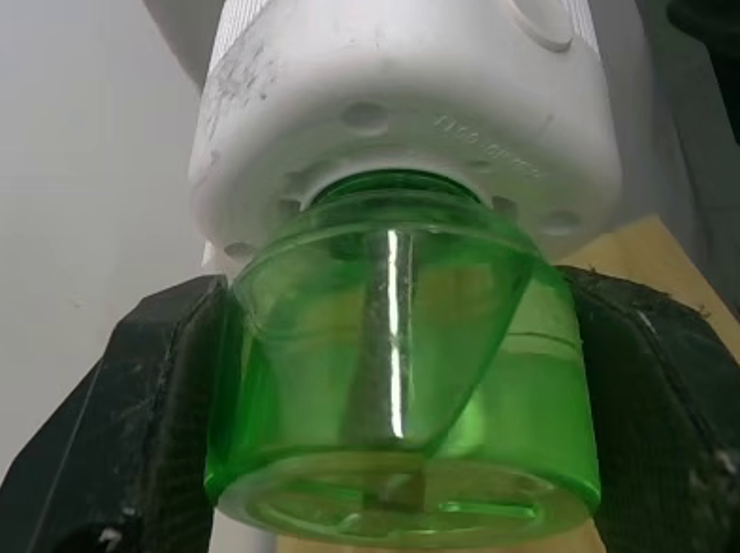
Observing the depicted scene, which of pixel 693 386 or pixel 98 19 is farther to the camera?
pixel 98 19

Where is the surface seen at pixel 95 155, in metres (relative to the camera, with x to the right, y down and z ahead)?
(-0.178, -0.079, 0.467)

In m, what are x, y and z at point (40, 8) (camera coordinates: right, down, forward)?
(-0.222, -0.180, 0.476)

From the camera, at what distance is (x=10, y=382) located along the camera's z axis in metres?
0.322

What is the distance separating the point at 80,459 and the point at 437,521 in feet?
0.135

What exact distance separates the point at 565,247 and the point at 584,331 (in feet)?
0.071

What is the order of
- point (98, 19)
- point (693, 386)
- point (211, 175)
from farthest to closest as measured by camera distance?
point (98, 19), point (211, 175), point (693, 386)

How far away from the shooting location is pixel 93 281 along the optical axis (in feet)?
1.352

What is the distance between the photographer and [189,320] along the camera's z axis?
0.263 ft

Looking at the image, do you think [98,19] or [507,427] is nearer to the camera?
[507,427]

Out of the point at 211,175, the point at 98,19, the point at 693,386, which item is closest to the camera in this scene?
the point at 693,386

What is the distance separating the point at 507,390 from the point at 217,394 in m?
0.031

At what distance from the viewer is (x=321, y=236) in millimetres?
80

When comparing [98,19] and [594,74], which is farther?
[98,19]

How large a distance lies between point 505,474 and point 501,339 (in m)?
0.013

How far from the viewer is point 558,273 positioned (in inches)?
3.43

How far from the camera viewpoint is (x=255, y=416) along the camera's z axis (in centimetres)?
7.4

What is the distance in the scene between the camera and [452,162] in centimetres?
8.7

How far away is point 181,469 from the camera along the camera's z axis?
0.226 feet

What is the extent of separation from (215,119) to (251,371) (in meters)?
0.033

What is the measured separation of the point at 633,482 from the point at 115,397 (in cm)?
5.1

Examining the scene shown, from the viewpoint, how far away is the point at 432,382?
0.234ft

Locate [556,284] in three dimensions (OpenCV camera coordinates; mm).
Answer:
(20, 1, 84)
